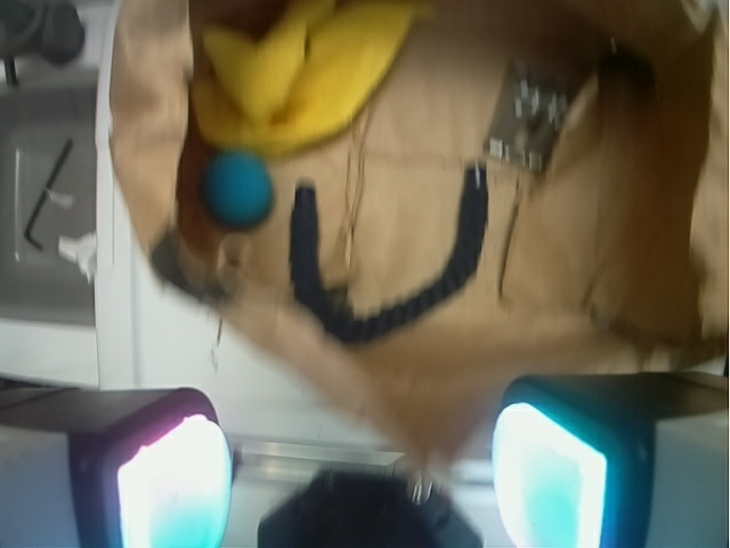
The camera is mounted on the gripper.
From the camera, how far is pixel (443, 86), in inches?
9.7 inches
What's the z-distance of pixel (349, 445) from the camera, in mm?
256 millimetres
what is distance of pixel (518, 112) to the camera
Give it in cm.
23.3 centimetres
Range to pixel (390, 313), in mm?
246 millimetres
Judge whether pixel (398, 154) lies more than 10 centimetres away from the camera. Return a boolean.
true
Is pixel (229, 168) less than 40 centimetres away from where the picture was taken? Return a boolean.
true
